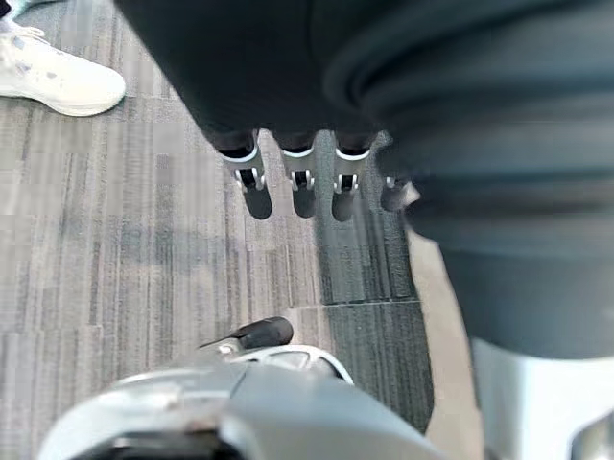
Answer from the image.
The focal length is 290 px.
Question: Can you estimate how far the surface at (354, 332) is from the grey striped floor at (126, 241)? (Unit: cm)
Answer: 42.5 cm.

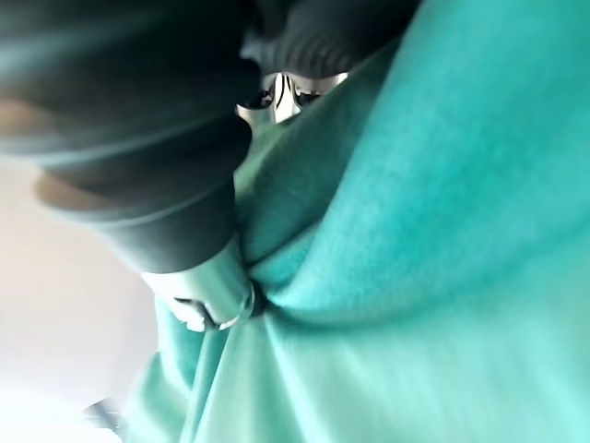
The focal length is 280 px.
Question: Can you estimate how far the surface at (259, 21) is from the surface at (572, 107)? (Unit: cm)
Answer: 10.1 cm.

